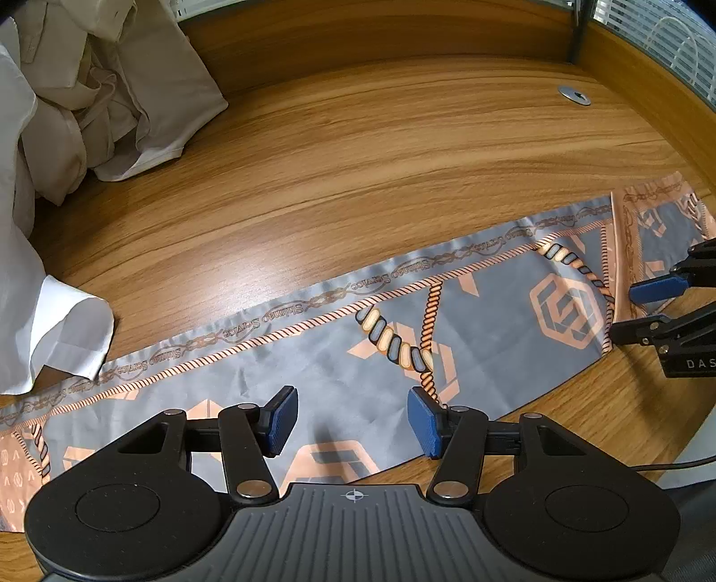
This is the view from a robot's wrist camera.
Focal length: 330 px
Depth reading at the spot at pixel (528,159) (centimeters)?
28.7 centimeters
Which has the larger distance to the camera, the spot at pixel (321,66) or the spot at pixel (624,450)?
The spot at pixel (321,66)
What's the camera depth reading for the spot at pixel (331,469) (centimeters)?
17.3 centimeters
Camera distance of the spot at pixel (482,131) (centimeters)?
30.7 centimeters
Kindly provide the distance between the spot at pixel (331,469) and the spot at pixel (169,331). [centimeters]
14.7 centimeters
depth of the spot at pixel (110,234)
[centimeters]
26.1 centimeters
